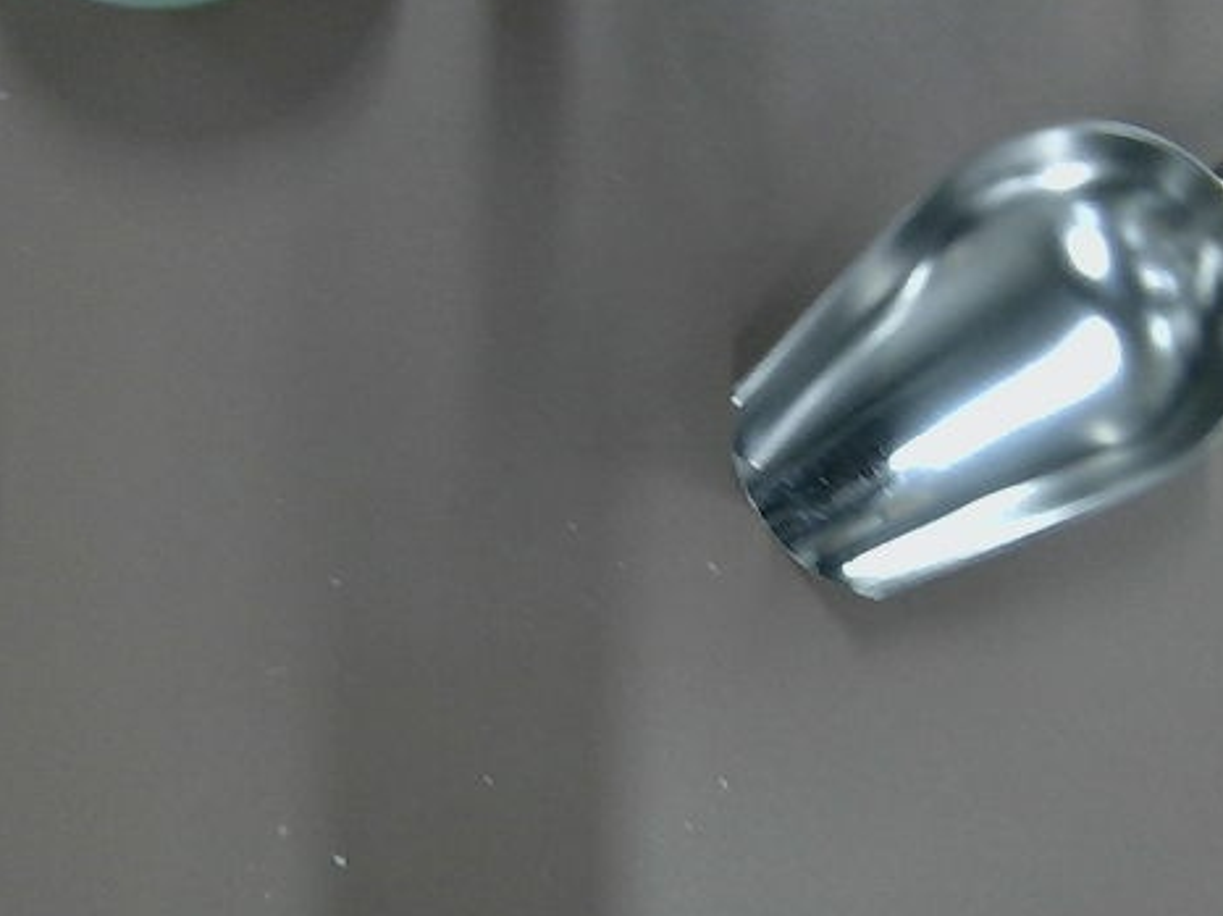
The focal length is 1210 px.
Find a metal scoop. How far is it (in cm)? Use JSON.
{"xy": [1003, 358], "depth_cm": 32.8}
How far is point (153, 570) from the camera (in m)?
0.374
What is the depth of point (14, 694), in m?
0.375
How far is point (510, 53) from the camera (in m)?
0.373
